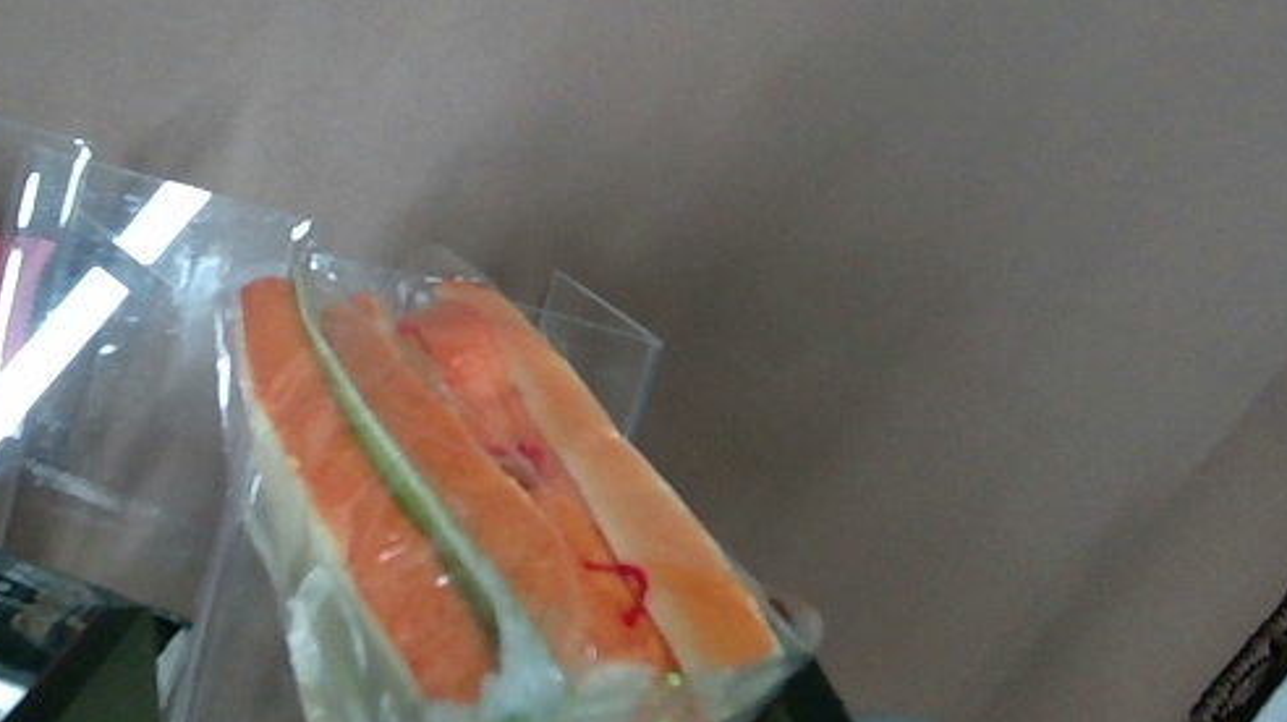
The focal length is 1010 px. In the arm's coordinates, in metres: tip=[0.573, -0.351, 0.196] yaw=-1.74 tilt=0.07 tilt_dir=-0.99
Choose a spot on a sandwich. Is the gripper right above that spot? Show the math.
Sandwich: pixel (493, 555)
Going straight down, the gripper lands at: (453, 614)
Gap right in the picture ≈ 0.006 m
Gap up in the picture ≈ 0.021 m
Picture right, in the arm's axes = (cos(yaw), sin(yaw)) = (cos(-1.74), sin(-1.74)) = (-0.168, -0.986)
Picture up, in the arm's axes = (-sin(yaw), cos(yaw)) = (0.986, -0.168)
Move = gap right * picture right + gap up * picture up = 0.006 * (-0.168, -0.986) + 0.021 * (0.986, -0.168) = (0.020, -0.009) m
Target = tip + move = (0.573, -0.351) + (0.020, -0.009) = (0.593, -0.360) m
Distance to move = sqrt(0.020^2 + (-0.009)^2) = 0.022 m
Lined up (within 0.02 m)? 0.022 >= 0.02, so no
